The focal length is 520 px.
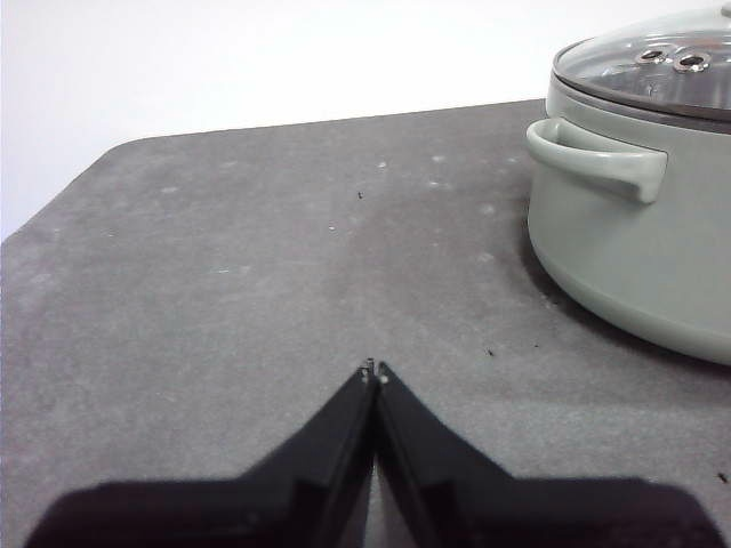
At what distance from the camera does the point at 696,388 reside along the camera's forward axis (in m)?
0.270

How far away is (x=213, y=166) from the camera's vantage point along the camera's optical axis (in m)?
0.616

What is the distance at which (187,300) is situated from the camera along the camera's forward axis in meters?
0.377

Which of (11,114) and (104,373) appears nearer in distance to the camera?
(104,373)

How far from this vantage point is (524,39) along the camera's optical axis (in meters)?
0.721

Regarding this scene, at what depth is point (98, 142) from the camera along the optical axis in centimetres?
72.7

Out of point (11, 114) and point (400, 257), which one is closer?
point (400, 257)

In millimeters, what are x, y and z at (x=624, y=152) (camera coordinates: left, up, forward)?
(-117, 57, 243)

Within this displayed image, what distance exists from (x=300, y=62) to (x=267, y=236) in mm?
357

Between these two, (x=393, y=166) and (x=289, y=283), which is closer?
(x=289, y=283)

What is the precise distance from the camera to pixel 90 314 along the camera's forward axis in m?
0.373

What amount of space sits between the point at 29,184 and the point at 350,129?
1.522 feet

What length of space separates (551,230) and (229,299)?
22.5 centimetres

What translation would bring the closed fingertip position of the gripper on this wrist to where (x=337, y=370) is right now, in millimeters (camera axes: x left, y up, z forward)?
(21, -29, 171)

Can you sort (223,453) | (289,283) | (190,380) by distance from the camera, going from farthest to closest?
(289,283), (190,380), (223,453)

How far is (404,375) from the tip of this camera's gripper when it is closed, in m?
0.167

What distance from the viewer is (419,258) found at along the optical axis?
402mm

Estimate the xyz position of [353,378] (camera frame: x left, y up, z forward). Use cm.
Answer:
(0.5, -2.4, 12.0)

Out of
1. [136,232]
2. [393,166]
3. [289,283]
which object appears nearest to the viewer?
[289,283]

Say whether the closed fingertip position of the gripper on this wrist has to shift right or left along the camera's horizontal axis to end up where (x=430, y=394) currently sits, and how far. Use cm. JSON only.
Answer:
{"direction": "right", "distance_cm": 3.0}

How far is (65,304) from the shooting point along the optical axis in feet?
1.266

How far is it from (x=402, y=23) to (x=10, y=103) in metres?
0.530

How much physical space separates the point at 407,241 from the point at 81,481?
0.900 feet

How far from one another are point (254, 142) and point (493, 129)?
308 millimetres

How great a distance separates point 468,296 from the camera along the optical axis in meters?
0.355

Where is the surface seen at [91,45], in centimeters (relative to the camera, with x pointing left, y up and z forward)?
(36.1, 29.4, 66.6)

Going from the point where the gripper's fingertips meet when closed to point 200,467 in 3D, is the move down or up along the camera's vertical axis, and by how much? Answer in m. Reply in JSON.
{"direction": "down", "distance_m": 0.067}
